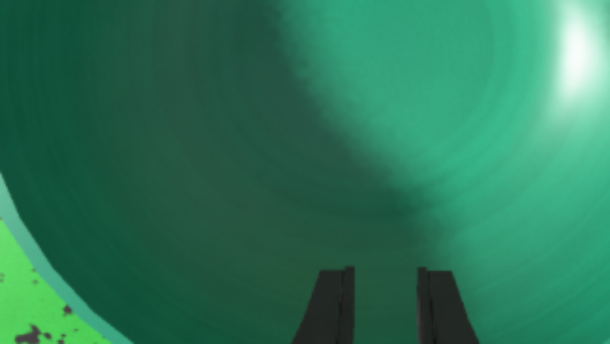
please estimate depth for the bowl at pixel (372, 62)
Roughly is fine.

The bowl at pixel (372, 62) sits about 14 centimetres away.

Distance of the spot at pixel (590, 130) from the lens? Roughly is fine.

Approximately 14 centimetres.

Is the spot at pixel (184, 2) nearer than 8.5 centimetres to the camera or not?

No

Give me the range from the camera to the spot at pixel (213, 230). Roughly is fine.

I'd estimate 15 centimetres.

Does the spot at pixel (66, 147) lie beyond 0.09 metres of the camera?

Yes

